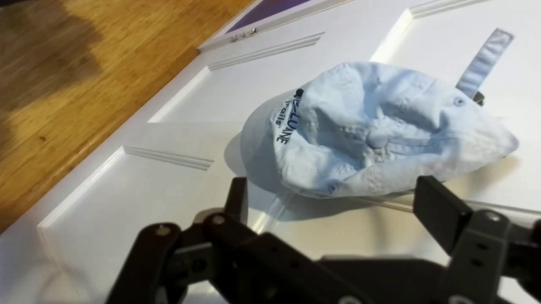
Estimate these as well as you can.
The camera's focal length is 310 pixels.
Query: dist point (487,240) to the pale cap at pixel (372,131)?
(A) 0.172 m
(B) 0.351 m
Result: (A) 0.172 m
Query: Please tell me the depth of point (102,175) as seen from the camera.
(A) 0.846 m
(B) 1.794 m
Result: (A) 0.846 m
Query: Report the depth value at the pale cap at pixel (372,131).
(A) 0.055 m
(B) 0.119 m
(C) 0.260 m
Result: (C) 0.260 m
Query: Which has more distance from the camera: point (137,101) or point (355,54)?
(A) point (137,101)
(B) point (355,54)
Result: (A) point (137,101)
